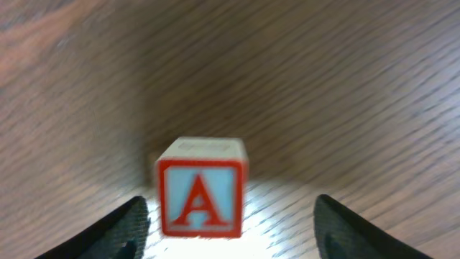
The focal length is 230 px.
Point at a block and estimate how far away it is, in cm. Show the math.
Position in the image: (202, 164)
Edges: (158, 186), (244, 188)
Size in pixels = √((244 − 158)² + (188 − 186)²) = 86 px
Physical size ≈ 2.8 cm
Distance from the camera = focal length × physical size ÷ size in pixels = 230 × 2.8 ÷ 86 = 7.5 cm
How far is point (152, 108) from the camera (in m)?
0.103
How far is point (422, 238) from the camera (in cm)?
11.5
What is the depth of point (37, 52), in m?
0.099
